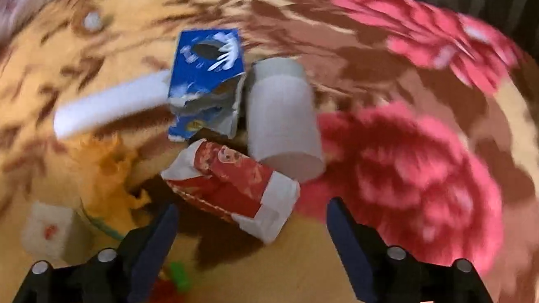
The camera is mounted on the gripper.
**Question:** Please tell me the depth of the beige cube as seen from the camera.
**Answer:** 110 mm.

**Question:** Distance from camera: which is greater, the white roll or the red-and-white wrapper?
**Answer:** The white roll.

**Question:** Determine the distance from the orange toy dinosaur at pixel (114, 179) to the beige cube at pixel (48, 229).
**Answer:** 57 mm.

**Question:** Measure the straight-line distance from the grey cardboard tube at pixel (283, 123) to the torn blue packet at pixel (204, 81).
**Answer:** 53 mm.

